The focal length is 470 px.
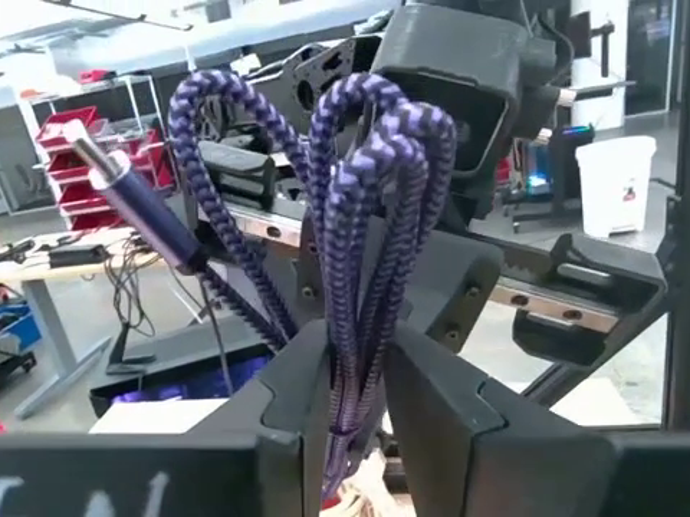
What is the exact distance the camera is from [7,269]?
6.693ft

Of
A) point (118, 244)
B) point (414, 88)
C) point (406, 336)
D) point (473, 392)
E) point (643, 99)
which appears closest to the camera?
point (473, 392)

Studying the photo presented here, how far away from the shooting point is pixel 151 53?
4428 mm

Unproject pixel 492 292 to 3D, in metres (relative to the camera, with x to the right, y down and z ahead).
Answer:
(0.051, 0.012, 0.166)

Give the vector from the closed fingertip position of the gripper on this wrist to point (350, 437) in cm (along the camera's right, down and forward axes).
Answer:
(-0.2, 2.4, 0.4)

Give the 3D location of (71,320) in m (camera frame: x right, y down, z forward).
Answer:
(-1.946, 0.445, 3.173)

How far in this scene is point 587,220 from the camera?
3.462 metres

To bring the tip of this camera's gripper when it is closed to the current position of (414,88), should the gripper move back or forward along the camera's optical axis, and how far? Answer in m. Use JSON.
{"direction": "forward", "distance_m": 0.042}

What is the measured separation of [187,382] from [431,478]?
123.7 centimetres

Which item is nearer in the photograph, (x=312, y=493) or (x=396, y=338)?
(x=312, y=493)

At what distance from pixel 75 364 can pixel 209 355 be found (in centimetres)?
191.5

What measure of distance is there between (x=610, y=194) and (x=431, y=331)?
3725 millimetres

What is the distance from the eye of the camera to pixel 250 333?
1.328 metres

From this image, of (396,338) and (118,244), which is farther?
(118,244)

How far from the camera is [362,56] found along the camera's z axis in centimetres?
23.8

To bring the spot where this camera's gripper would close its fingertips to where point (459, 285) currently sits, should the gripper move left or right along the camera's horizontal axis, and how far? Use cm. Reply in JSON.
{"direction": "right", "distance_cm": 3.4}

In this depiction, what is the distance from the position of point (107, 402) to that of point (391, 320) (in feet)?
4.222

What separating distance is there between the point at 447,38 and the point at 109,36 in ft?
17.054

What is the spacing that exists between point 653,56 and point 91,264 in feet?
14.747

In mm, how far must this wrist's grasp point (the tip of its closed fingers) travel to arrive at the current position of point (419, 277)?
54

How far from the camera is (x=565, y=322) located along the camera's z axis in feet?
0.597

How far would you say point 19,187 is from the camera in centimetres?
420.2

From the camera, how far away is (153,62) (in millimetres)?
4446

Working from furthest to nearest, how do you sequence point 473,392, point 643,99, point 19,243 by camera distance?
point 643,99
point 19,243
point 473,392

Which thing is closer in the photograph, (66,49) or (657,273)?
(657,273)

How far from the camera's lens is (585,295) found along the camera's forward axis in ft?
0.581

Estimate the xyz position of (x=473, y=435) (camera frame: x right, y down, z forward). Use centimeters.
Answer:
(1.6, 2.2, 5.9)
